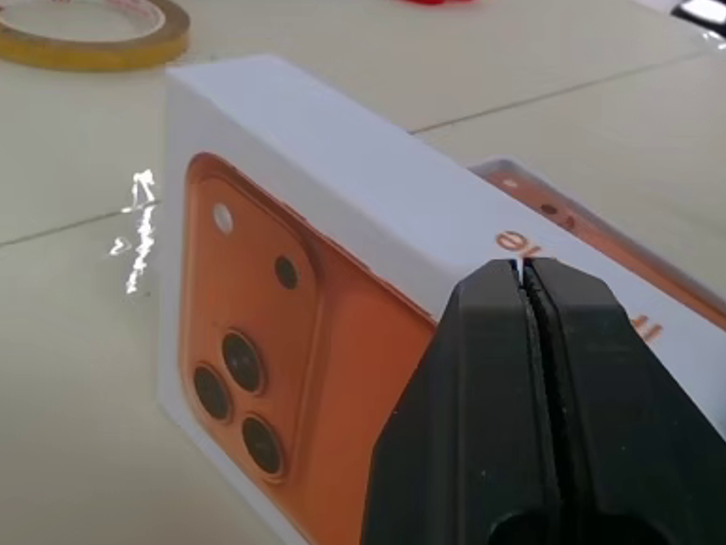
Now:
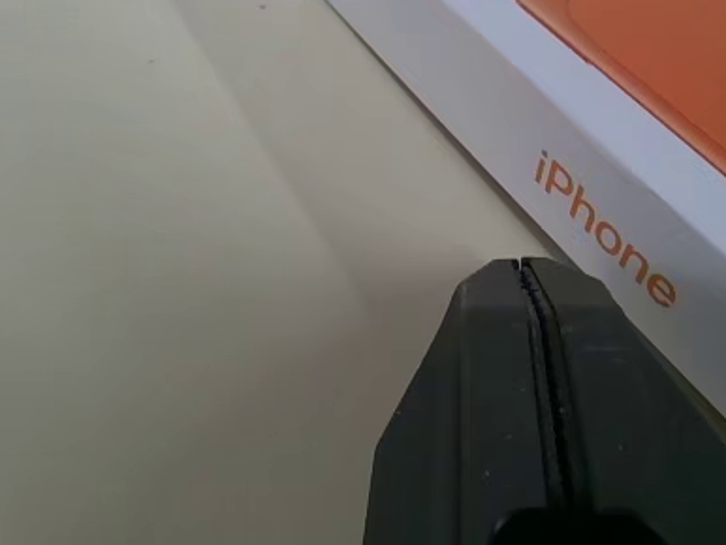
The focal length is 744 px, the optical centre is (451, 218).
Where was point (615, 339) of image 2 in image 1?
on the gripper
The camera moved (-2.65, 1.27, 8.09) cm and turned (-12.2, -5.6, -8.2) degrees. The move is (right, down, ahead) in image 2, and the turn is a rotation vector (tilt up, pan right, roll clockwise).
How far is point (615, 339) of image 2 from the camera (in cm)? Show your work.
Same point in image 1: it moves with the camera, so can't triangulate
Depth by eye ~ 7.7 cm
